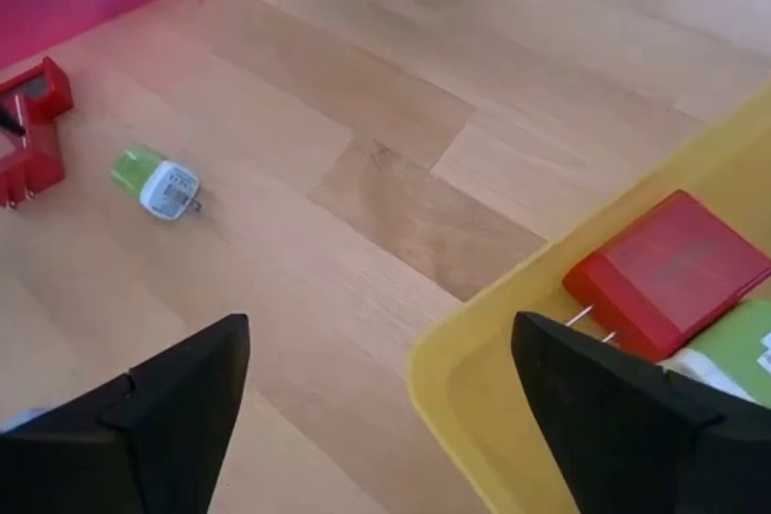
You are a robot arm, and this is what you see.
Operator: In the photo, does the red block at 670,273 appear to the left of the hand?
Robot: Nope.
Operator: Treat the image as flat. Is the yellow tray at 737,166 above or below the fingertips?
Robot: Above.
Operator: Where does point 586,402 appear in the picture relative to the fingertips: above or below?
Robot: Below.
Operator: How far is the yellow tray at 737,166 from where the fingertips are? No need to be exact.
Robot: ~21 cm.
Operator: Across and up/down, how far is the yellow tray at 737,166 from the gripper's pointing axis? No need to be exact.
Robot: 17 cm right, 2 cm up.
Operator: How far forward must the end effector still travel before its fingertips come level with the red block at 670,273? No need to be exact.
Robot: ~7 cm.
